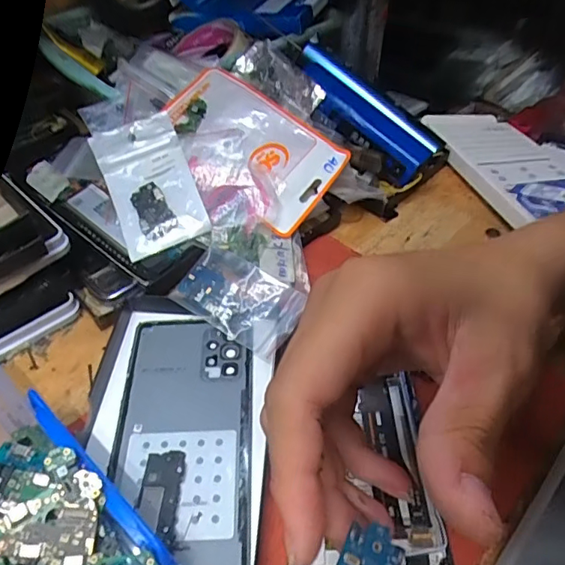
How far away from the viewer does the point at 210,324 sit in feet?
1.076

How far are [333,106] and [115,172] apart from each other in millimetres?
183

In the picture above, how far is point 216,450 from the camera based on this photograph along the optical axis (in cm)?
27.6

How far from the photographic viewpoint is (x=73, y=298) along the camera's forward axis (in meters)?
0.340

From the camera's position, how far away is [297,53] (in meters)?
0.445

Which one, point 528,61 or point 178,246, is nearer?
point 178,246

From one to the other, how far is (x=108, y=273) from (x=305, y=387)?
0.235m

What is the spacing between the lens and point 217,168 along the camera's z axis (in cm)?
35.8

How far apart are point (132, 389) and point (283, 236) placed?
0.143 m

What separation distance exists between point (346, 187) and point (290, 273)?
86mm

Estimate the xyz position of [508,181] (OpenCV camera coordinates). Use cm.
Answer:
(18.4, -8.2, 41.4)

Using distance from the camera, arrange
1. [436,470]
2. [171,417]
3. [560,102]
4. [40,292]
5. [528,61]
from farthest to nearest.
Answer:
[528,61] → [560,102] → [40,292] → [171,417] → [436,470]

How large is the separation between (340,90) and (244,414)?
0.279 m

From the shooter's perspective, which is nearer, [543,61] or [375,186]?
[375,186]

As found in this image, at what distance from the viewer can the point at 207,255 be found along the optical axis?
0.344 m

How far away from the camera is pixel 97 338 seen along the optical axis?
332mm

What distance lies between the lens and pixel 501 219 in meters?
0.403

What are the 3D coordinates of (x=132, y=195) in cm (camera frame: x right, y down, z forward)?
(-10.4, -6.0, 35.1)

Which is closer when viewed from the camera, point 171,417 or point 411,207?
point 171,417

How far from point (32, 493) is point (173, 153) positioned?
0.229m

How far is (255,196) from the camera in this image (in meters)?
0.354

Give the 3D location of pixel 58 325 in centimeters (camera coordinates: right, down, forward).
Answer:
(-14.9, 2.9, 33.8)

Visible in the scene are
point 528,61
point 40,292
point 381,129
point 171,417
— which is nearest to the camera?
point 171,417
